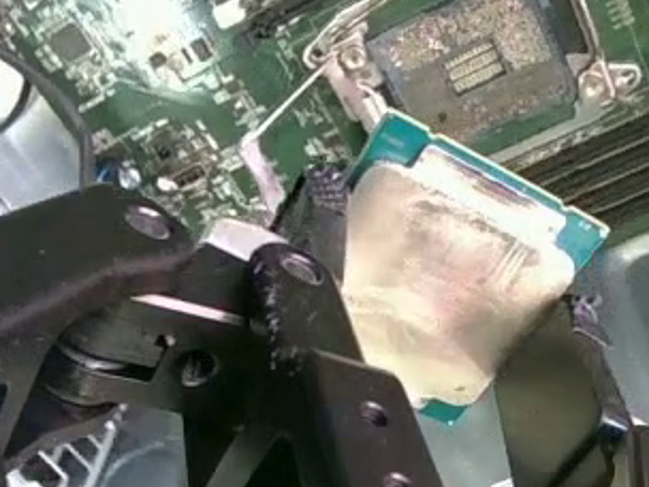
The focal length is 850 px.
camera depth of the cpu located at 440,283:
14.6 cm.
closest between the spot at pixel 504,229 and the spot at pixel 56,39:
The spot at pixel 504,229.
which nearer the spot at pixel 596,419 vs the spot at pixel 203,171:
The spot at pixel 596,419.
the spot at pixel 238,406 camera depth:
11.0 cm.
